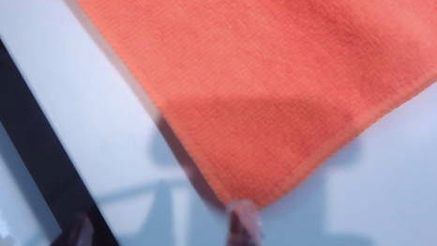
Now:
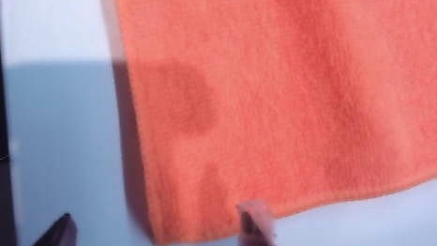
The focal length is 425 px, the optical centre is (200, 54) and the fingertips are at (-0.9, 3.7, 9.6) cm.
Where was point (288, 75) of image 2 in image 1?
[281, 28]
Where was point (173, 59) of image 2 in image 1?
[178, 65]
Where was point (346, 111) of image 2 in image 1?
[346, 31]
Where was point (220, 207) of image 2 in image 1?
[276, 164]
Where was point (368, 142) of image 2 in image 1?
[381, 47]
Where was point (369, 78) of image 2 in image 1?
out of view
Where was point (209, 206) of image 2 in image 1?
[264, 167]
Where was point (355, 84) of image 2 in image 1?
[341, 5]
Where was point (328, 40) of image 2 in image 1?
out of view
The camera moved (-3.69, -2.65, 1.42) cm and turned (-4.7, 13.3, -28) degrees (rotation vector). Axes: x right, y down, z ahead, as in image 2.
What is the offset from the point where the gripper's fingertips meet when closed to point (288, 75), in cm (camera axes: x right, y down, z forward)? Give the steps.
Match in image 1: (281, 28)
Lens distortion: small
Without the rotation = (281, 28) rotated by (4.7, -13.3, 28) degrees = (196, 12)
Disparity in x = 196 − 288 = -92 px
Pixels from centre = 196 − 200 = -4 px
Depth = (focal length × move right − pixels from centre × move ahead) ÷ disparity = (425 × (-3.69) − (-4) × 1.42) ÷ (-92) = (-1568.25 − (-5.68)) ÷ (-92) = -1562.57 ÷ (-92) = 17.0 cm
Right of the camera = (x − centre x) × depth ÷ focal length = (288 − 200) × 17.0 ÷ 425 = 3.5 cm
Down from the camera = (y − centre y) × depth ÷ focal length = (75 − 54) × 17.0 ÷ 425 = 0.8 cm
From the fingertips = (right, down, depth) − fingertips = (3.5, 0.8, 17.0) − (-0.9, 3.7, 9.6) = (4.4, -2.9, 7.4) cm
Between the fingers? no
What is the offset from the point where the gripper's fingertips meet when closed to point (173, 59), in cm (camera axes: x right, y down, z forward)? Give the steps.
Match in image 1: (178, 65)
Lens distortion: small
Without the rotation = (178, 65) rotated by (4.7, -13.3, 28) degrees = (86, -5)
Disparity in x = 86 − 173 = -87 px
Pixels from centre = 86 − 200 = -114 px
Depth = (focal length × move right − pixels from centre × move ahead) ÷ disparity = (425 × (-3.69) − (-114) × 1.42) ÷ (-87) = (-1568.25 − (-161.88)) ÷ (-87) = -1406.37 ÷ (-87) = 16.2 cm
Right of the camera = (x − centre x) × depth ÷ focal length = (173 − 200) × 16.2 ÷ 425 = -1.0 cm
Down from the camera = (y − centre y) × depth ÷ focal length = (59 − 54) × 16.2 ÷ 425 = 0.2 cm
From the fingertips = (right, down, depth) − fingertips = (-1.0, 0.2, 16.2) − (-0.9, 3.7, 9.6) = (-0.1, -3.5, 6.6) cm
Between the fingers? no
